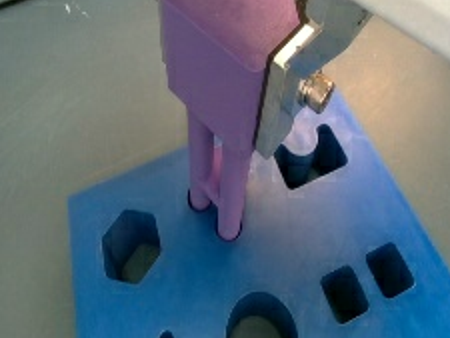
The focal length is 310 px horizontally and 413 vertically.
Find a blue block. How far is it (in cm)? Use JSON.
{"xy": [367, 311], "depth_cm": 18.9}
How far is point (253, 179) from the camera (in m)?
0.231
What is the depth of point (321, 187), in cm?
22.5
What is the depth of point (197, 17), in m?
0.126
